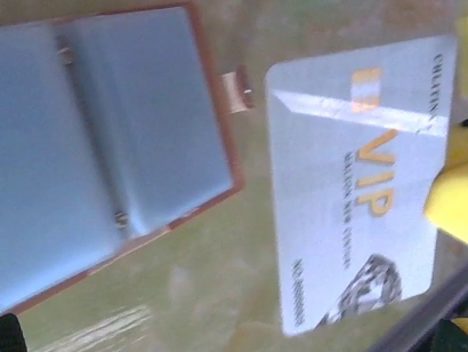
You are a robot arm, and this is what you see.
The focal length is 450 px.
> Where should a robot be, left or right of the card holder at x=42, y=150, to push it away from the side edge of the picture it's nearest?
Left
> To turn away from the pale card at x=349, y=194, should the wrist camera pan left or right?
Left
